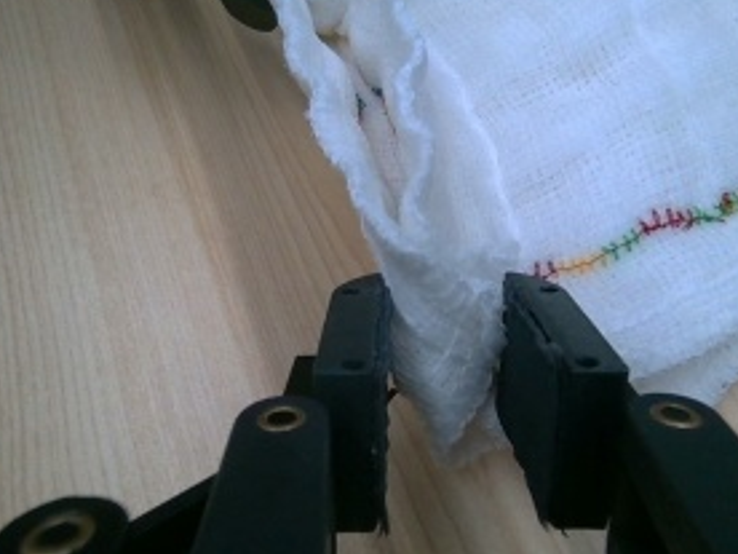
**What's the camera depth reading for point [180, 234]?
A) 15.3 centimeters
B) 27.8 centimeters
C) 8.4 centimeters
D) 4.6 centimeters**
A)

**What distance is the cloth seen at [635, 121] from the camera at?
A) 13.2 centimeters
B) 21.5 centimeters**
A)

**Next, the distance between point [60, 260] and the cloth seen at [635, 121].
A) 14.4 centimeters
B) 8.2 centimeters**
A)

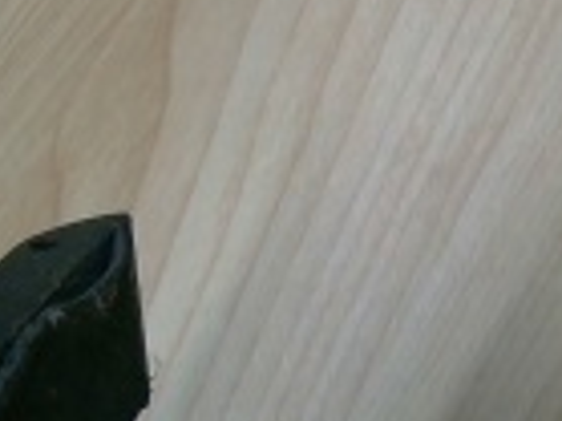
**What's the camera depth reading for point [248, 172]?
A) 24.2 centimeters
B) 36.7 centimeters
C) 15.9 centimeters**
C)

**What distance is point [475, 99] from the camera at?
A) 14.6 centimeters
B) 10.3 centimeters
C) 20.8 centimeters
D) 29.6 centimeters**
A)

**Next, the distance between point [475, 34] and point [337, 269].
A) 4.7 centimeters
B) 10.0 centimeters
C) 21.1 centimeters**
A)

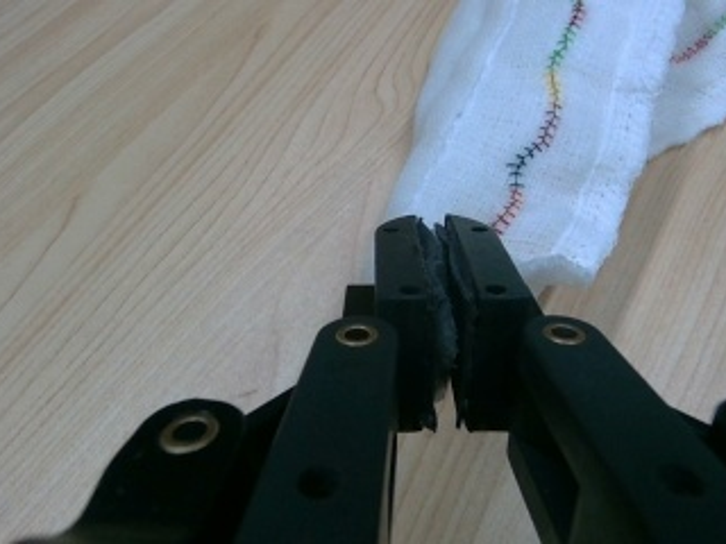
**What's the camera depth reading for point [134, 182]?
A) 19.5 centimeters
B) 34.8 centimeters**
A)

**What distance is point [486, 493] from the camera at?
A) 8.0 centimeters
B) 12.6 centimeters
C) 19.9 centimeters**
B)

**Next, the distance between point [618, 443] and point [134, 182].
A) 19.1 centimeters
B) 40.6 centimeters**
A)

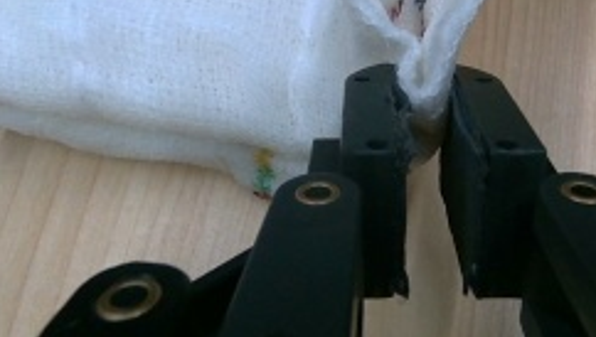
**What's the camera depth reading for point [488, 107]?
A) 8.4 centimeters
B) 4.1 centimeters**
A)

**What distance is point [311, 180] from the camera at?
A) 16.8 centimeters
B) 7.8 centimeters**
B)

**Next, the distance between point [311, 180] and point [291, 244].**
1.4 centimeters.

